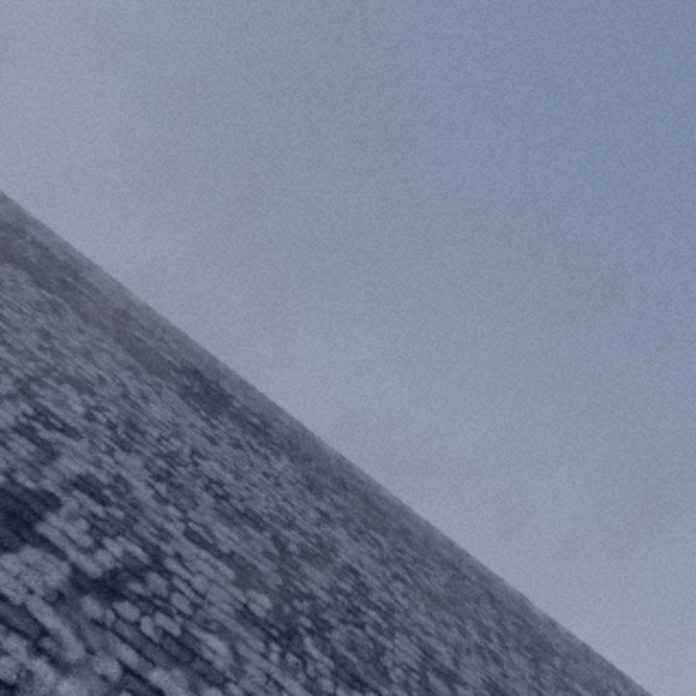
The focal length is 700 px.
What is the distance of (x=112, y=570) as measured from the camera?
19.9 ft

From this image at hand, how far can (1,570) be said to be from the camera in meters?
5.29

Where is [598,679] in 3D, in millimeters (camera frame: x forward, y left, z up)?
(11220, -3570, -4578)

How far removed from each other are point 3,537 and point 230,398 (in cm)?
502

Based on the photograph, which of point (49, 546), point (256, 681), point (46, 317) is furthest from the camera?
point (46, 317)

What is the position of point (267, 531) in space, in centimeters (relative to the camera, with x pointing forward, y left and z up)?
(825, 91, -193)

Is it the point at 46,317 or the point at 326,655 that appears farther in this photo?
the point at 46,317

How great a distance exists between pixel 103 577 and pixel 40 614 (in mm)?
734

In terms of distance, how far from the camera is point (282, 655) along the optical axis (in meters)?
6.72

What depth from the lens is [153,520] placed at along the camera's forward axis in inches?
275

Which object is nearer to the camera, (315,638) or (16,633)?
(16,633)

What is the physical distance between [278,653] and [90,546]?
190 cm

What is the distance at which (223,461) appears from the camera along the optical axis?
8.87m

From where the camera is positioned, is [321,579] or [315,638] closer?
[315,638]

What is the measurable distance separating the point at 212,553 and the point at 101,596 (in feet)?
5.13

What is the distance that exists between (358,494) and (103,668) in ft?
19.0

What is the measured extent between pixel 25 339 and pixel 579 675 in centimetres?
874

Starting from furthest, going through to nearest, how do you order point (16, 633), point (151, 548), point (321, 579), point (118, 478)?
point (321, 579), point (118, 478), point (151, 548), point (16, 633)

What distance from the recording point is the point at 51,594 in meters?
5.44

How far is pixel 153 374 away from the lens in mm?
9528

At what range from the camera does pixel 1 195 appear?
10.2 meters

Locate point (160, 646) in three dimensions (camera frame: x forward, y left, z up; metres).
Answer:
(5.79, 1.43, -2.18)

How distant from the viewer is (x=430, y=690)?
7930 mm
